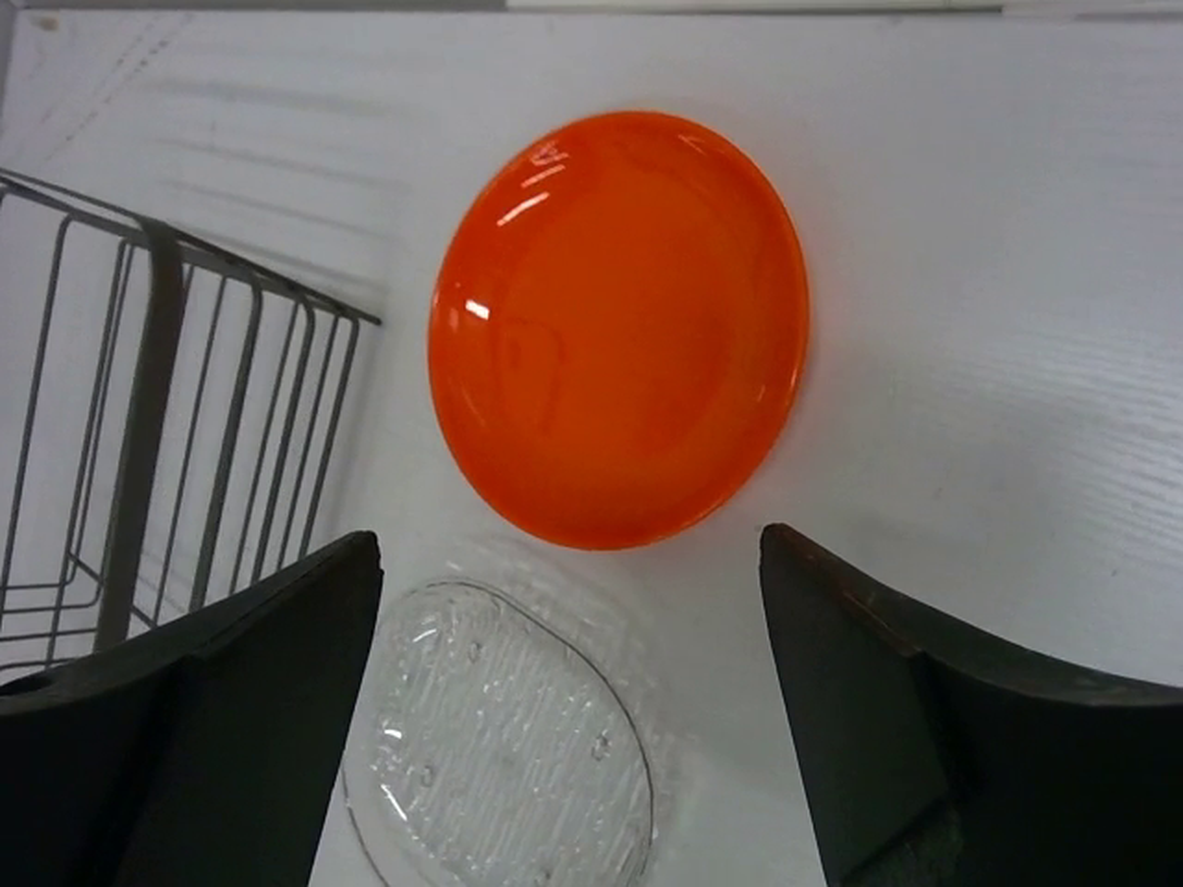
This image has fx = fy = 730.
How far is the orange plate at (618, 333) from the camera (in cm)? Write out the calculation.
True span ≈ 15.1 cm
Edge pixels: (618, 113), (618, 547)
Span in the image = 547 - 113 = 434 px
Distance from the camera = focal length · true span / span in the image = 730 · 15.1 / 434 = 25.4 cm
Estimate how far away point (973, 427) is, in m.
0.208
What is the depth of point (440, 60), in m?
0.318
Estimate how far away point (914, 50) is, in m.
0.219
